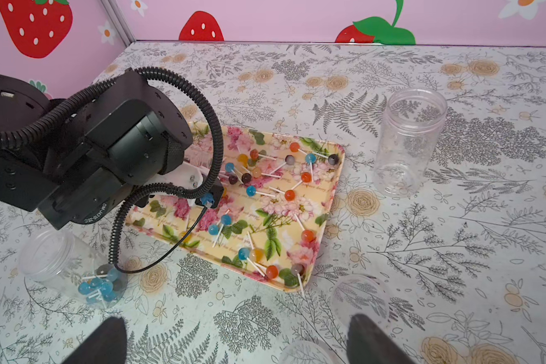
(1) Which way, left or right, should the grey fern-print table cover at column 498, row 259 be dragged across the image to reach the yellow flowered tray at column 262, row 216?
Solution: Left.
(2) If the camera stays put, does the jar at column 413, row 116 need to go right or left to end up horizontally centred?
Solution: Left.
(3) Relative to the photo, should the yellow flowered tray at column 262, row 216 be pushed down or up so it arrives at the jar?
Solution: Up.
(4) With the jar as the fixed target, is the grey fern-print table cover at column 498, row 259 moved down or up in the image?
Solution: Up.
